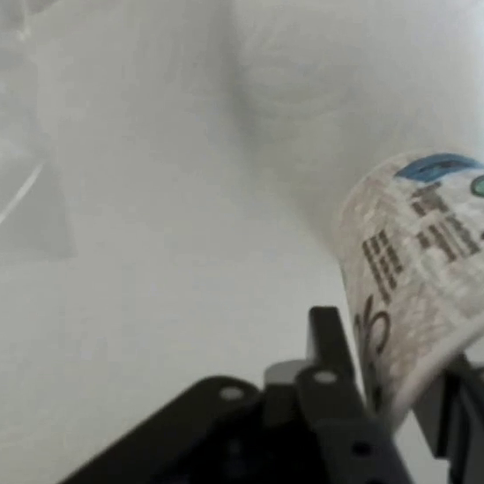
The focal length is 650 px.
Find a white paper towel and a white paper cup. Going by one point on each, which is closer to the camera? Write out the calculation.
White paper towel: at (238, 82), depth ≈ 19.8 cm
White paper cup: at (481, 269), depth ≈ 13.4 cm
Comparison: 13.4 < 19.8
Closer: white paper cup
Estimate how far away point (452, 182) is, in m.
0.18
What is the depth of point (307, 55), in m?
0.20
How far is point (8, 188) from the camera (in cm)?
20.9
